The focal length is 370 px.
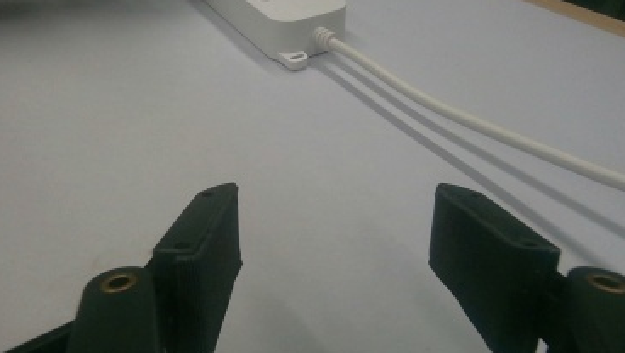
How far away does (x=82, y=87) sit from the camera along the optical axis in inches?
9.18

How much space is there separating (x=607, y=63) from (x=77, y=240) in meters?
0.39

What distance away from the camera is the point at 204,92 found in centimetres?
24.0

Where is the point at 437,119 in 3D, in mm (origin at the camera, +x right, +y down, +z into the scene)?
(79, -36, 240)

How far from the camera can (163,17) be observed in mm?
306

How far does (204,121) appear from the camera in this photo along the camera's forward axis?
0.22 meters

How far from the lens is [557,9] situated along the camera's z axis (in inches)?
15.67

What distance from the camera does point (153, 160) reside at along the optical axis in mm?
196

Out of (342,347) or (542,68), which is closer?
(342,347)

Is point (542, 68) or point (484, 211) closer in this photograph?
point (484, 211)

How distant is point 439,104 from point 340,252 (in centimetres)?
11.0

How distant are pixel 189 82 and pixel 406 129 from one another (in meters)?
0.15

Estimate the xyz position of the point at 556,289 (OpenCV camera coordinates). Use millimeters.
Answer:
(46, 21, 71)

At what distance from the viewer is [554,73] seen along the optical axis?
0.958ft

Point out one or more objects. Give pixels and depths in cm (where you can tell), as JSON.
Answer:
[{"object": "power strip", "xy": [275, 4], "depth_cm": 26.8}, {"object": "white cord", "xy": [486, 128]}]

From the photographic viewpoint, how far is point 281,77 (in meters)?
0.26

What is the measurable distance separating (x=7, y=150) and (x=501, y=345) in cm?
23.8

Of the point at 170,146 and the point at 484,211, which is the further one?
the point at 170,146
